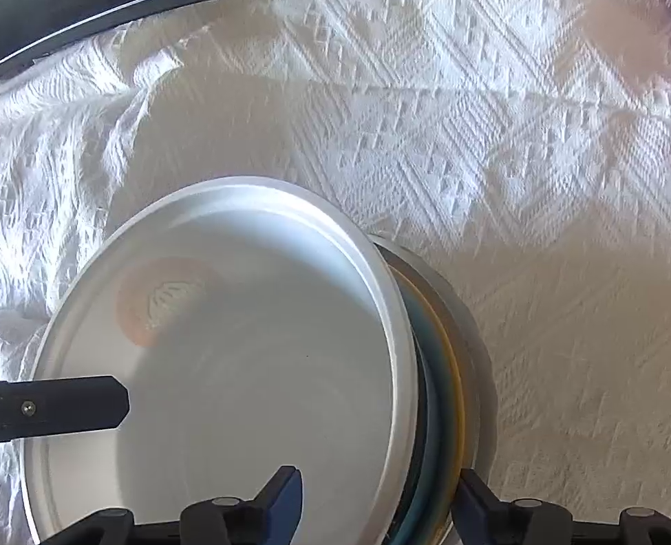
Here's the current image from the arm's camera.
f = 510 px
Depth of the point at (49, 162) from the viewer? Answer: 0.374 m
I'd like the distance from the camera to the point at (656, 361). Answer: 0.209 m
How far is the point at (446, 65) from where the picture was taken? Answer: 0.311 m
